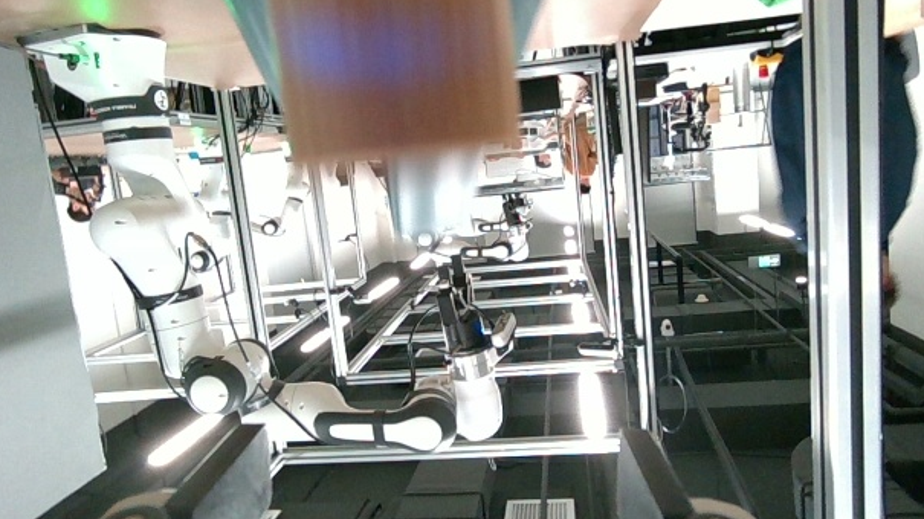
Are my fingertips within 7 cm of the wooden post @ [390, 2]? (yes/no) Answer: no
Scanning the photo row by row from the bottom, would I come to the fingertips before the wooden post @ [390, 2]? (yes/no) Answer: yes
